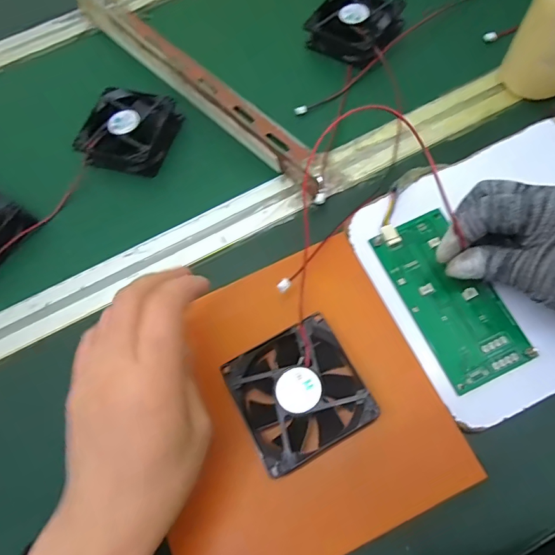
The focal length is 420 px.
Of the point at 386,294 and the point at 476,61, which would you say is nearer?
the point at 386,294

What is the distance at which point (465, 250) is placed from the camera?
10.99 inches

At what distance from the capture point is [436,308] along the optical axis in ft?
1.000

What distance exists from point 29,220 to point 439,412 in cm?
40.1

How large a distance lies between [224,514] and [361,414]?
109 millimetres

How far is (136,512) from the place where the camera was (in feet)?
0.662

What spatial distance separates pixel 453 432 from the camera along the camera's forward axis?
0.890 feet

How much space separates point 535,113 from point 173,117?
1.161 feet

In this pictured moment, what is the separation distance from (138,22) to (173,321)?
445 millimetres

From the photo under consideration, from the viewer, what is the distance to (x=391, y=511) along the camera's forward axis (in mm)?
269

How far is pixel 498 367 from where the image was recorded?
11.19 inches

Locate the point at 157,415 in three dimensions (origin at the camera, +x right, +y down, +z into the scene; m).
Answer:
(-0.056, 0.065, 0.201)

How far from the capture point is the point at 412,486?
0.271 meters

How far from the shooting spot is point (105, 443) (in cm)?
20.0

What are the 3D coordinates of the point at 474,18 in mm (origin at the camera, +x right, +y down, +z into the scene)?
(253, -332, 521)

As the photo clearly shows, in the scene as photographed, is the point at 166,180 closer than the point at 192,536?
No

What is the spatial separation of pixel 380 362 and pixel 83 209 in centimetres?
33.3

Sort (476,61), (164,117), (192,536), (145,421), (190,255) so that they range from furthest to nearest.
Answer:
(476,61) > (164,117) > (190,255) > (192,536) > (145,421)

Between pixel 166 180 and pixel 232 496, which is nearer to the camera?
pixel 232 496

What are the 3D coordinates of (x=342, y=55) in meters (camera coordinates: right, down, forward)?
(0.070, -0.235, 0.441)

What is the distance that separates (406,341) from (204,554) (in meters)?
0.191

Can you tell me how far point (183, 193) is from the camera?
0.469m

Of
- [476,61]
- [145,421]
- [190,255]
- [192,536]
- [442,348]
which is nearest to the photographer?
[145,421]
